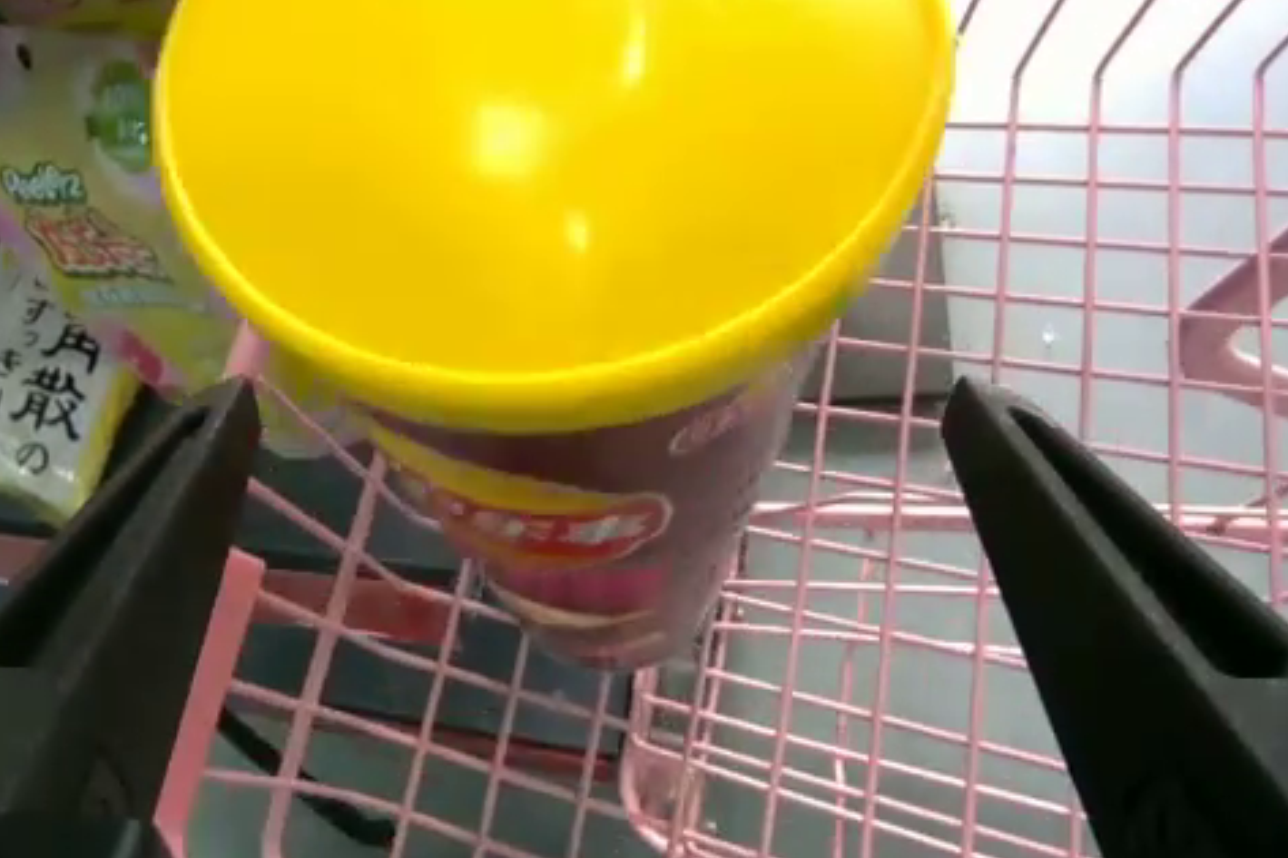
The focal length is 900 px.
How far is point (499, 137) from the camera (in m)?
0.074
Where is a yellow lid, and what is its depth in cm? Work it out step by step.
Position in the image: (545, 164)
Opposite edges: (167, 190), (919, 190)
Span in the image = 919 - 167 = 752 px
Real span ~ 6.4 cm
Distance from the camera = focal length * real span / span in the image = 900 * 6.4 / 752 = 7.7 cm
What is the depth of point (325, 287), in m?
0.074
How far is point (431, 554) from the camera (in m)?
0.404
